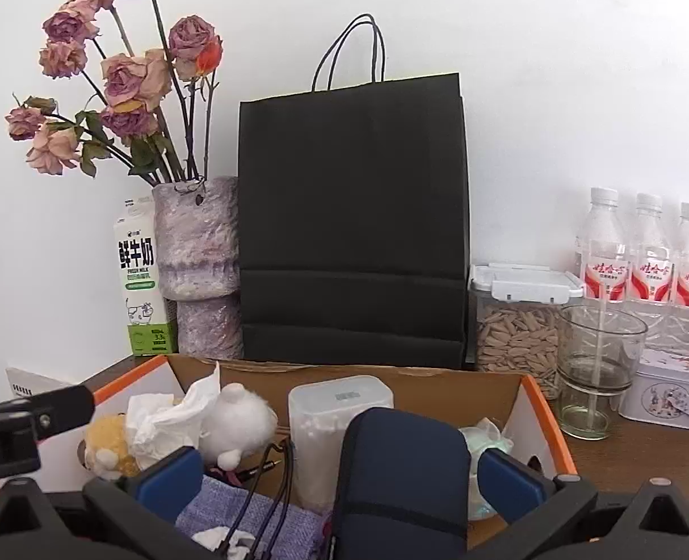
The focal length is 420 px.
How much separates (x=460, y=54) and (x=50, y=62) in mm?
522

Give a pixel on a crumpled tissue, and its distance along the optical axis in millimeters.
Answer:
(165, 418), 222 millimeters

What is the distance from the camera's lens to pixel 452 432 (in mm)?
224

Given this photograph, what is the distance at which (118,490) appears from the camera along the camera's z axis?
0.234 ft

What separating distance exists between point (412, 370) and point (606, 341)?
17.0 centimetres

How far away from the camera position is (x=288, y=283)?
1.522ft

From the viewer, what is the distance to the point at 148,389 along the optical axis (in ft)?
1.10

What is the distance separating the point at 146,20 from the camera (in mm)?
585

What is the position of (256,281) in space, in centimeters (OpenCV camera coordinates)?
(-10.0, 0.0, 47.7)

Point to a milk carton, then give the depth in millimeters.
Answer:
(139,281), 555 millimeters

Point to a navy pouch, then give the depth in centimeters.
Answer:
(403, 486), 18.6 centimeters

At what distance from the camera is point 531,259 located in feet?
1.57

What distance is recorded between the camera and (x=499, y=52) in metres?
0.44

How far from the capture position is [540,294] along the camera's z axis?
0.37 metres

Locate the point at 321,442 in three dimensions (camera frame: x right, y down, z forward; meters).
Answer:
(-0.013, 0.094, 0.232)

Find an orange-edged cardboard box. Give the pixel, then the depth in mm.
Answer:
[545, 412], 235 mm

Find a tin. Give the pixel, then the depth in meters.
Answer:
(670, 395), 0.317 meters

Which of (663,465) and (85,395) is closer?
(85,395)

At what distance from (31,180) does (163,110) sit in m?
0.55

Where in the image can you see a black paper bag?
(352, 225)

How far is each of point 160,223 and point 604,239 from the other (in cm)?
52.2

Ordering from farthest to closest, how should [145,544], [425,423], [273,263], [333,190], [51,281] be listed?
[51,281] > [273,263] > [333,190] > [425,423] > [145,544]

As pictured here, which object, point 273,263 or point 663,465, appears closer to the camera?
point 663,465
